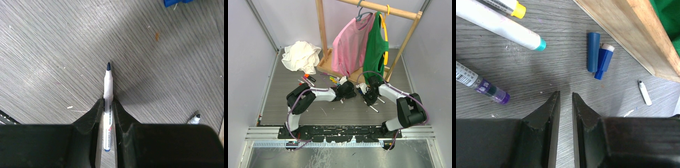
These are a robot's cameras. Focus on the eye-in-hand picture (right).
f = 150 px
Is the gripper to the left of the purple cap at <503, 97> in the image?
no
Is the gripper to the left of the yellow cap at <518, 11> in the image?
no
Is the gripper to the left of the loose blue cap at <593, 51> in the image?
yes
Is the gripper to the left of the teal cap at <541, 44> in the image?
no
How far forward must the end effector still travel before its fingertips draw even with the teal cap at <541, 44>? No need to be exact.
Along the tool axis, the teal cap at <541, 44> sits beyond the tool tip by 0.01 meters.
